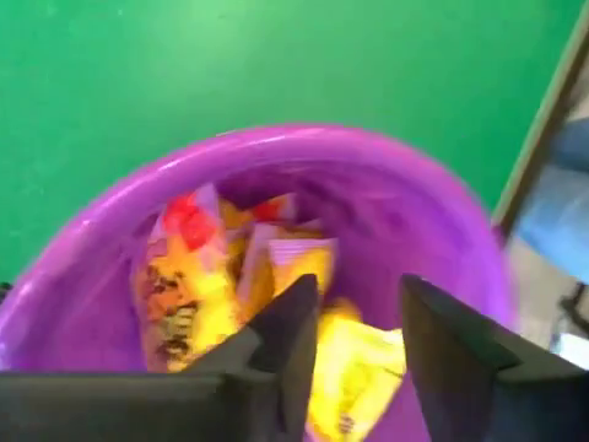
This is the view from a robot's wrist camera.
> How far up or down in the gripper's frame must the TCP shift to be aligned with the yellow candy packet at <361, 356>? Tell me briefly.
The gripper should go 5.3 cm down.
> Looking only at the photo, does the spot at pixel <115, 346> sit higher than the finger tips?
No.
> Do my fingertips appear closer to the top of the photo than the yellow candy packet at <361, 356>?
Yes.
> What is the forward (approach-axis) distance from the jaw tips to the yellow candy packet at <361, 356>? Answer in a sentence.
The remaining forward travel before the fingers are even with the yellow candy packet at <361, 356> is 4.1 cm.
